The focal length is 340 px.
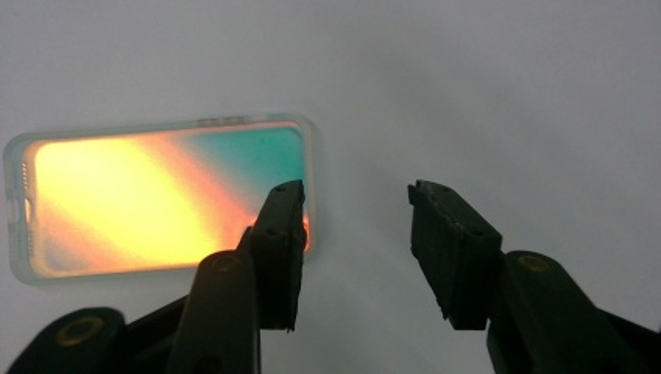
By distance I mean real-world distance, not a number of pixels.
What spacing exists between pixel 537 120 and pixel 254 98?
0.478ft

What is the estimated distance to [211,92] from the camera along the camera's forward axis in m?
0.17

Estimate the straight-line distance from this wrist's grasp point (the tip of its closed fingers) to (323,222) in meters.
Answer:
0.06

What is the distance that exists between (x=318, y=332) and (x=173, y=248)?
0.08 metres

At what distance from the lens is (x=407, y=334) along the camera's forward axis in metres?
0.17

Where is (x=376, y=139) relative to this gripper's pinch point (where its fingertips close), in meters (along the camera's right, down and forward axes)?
(0.015, -0.030, 0.060)

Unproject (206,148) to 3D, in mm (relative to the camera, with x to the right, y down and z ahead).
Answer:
(-62, -19, 172)

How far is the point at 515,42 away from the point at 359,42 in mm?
81

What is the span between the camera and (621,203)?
0.17 metres

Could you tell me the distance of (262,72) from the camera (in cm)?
17.3

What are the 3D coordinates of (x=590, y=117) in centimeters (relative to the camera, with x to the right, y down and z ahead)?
(13.5, -3.6, 17.4)

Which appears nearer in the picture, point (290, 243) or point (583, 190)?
point (290, 243)

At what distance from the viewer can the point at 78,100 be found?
17.2cm

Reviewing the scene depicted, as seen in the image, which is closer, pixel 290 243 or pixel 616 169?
pixel 290 243

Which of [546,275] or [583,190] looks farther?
[583,190]

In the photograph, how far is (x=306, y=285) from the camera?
0.17 meters

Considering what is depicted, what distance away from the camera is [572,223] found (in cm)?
17.3

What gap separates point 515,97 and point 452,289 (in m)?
0.14

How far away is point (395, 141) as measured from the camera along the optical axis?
6.81 inches

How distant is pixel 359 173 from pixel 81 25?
0.530ft

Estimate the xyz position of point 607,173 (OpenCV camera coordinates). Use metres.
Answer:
(0.143, -0.007, 0.174)

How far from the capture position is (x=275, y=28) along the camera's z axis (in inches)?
6.84

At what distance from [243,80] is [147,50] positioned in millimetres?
52

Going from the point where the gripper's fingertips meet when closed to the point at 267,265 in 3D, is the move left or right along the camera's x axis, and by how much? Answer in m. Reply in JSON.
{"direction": "left", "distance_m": 0.022}

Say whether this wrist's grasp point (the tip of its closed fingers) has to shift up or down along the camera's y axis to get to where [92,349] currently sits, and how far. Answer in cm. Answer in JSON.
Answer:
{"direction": "down", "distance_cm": 1.8}
